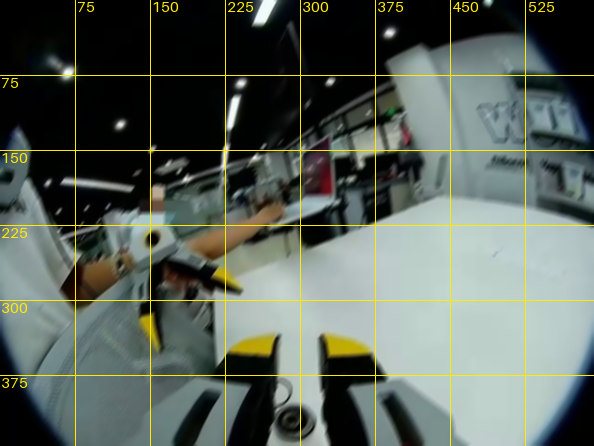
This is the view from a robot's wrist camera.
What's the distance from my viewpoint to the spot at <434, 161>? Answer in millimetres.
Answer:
1655 mm
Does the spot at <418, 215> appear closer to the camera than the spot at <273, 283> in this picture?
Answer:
No
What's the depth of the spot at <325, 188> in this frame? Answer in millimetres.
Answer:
715 mm
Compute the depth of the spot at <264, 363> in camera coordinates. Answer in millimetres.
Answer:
66 mm
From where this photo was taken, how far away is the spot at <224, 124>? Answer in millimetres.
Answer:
3180 mm
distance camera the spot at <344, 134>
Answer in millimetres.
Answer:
3507 mm
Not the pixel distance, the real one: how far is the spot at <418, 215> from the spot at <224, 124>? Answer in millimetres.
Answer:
3591 mm
